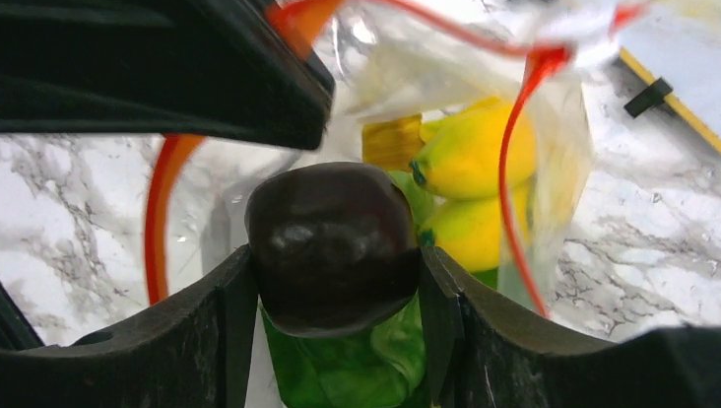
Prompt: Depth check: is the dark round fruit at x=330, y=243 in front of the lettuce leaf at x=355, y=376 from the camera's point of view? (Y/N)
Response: Y

